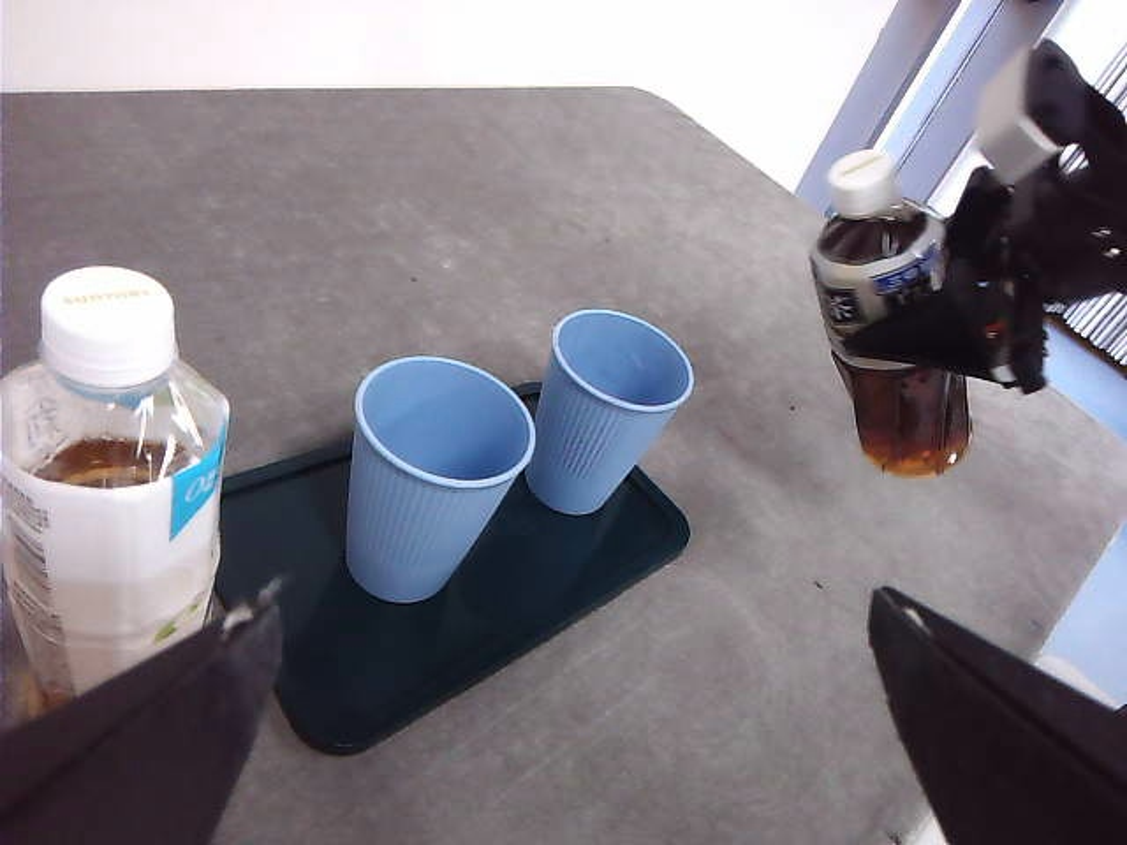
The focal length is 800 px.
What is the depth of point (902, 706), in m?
0.110
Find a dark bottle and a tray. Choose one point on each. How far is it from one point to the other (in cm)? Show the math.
Dark bottle: pixel (877, 250), depth ≈ 40.6 cm
Tray: pixel (370, 664), depth ≈ 38.4 cm
Difference across the image ≈ 32.3 cm
Depth difference = 40.6 - 38.4 = 2.2 cm
Straight-line distance = sqrt(difference across the image^2 + depth difference^2) = sqrt(32.3^2 + 2.2^2) = 32.4 cm
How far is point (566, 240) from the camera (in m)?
0.750
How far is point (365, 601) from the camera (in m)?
0.408
